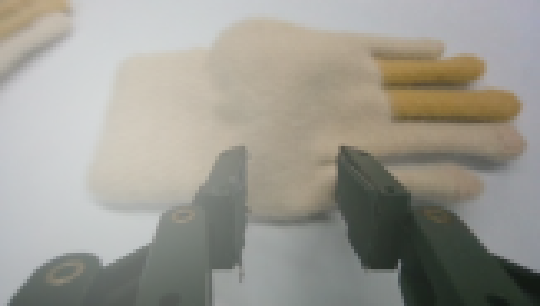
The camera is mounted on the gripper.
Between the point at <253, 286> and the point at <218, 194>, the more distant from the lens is the point at <253, 286>.
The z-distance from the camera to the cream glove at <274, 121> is 120 millimeters.
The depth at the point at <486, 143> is 131 millimeters.
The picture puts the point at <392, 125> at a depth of 131 millimeters.
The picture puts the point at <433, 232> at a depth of 61 millimeters.
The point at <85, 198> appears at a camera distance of 128 millimeters.
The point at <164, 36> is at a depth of 182 millimeters.
